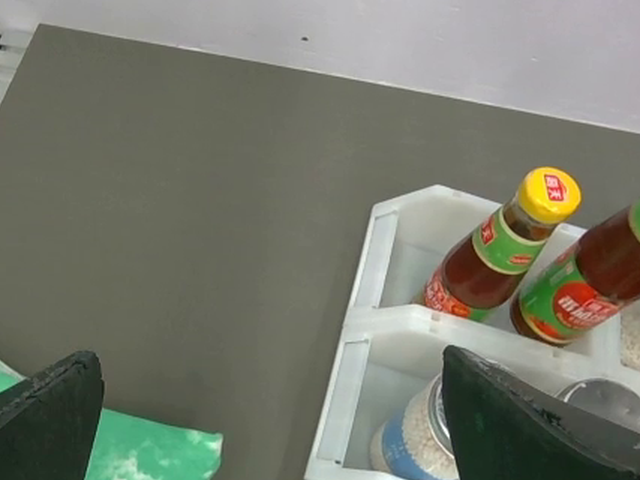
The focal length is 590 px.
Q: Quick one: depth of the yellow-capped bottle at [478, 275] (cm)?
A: 39.0
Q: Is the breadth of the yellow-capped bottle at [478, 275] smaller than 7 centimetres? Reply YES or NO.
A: YES
